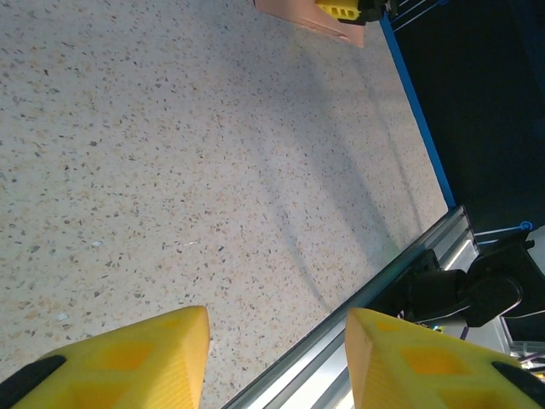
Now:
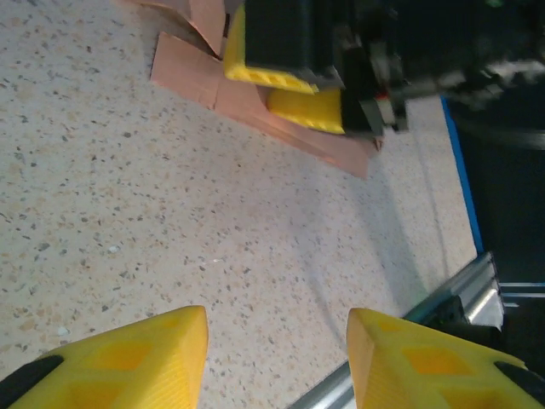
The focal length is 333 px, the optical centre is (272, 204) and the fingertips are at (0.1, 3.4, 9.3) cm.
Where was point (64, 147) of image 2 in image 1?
[38, 162]
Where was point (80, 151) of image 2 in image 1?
[53, 163]
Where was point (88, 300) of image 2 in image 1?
[81, 289]
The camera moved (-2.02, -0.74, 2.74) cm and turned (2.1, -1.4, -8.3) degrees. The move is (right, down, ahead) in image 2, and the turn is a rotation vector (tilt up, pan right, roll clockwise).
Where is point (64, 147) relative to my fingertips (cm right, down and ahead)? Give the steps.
Same point in image 1: (38, 162)
Lens distortion: small
Without the rotation = (38, 162) rotated by (-2.1, 1.4, 8.3) degrees = (59, 143)
Shift in x = 59 - 64 = -5 px, too small to triangulate
Depth by eye ≈ 15.9 cm
Right of the camera ≈ -10.1 cm
Down from the camera ≈ -2.7 cm
Offset = (right, down, depth) - fingertips = (-10.1, -2.7, 15.9) - (0.1, 3.4, 9.3) = (-10.2, -6.1, 6.6) cm
Between the fingers? no
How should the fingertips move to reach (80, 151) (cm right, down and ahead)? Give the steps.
Same point in image 1: (53, 163)
Lens distortion: small
Without the rotation = (53, 163) rotated by (-2.1, 1.4, 8.3) degrees = (73, 146)
Shift in x = 73 - 80 = -7 px, too small to triangulate
Depth by eye ≈ 16.4 cm
Right of the camera = (x - centre x) · depth / focal length = (80 - 272) · 16.4 / 333 = -9.5 cm
Down from the camera = (y - centre y) · depth / focal length = (151 - 204) · 16.4 / 333 = -2.6 cm
Offset = (right, down, depth) - fingertips = (-9.5, -2.6, 16.4) - (0.1, 3.4, 9.3) = (-9.6, -6.0, 7.1) cm
Between the fingers? no
